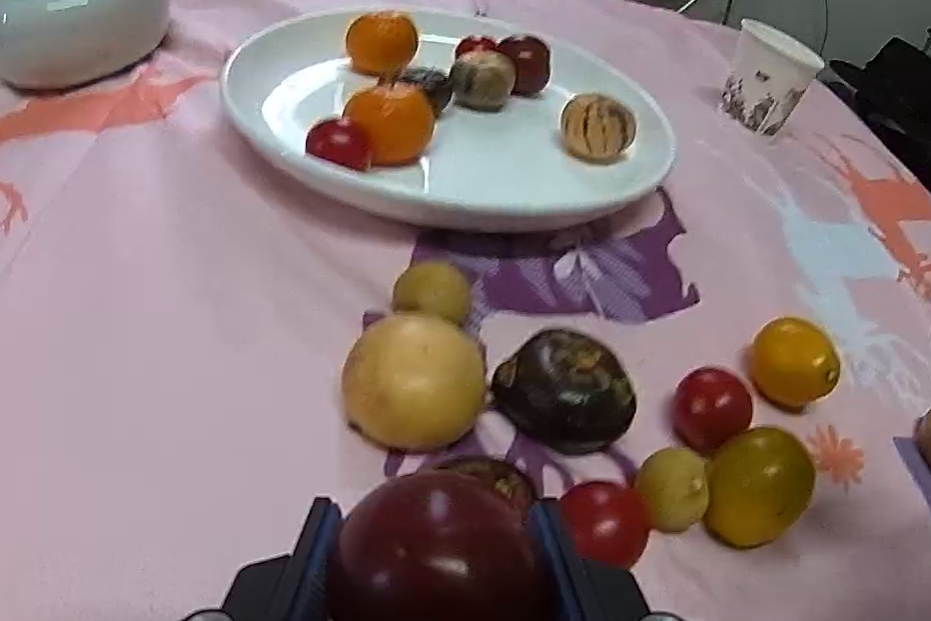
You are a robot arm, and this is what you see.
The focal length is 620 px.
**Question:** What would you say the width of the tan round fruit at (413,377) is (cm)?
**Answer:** 4.5 cm

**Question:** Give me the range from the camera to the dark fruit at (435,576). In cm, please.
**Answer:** 8.8 cm

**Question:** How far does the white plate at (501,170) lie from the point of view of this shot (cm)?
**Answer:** 31.2 cm

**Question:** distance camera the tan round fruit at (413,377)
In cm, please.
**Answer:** 18.6 cm

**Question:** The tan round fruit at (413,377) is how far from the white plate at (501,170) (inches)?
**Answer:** 6.6 in

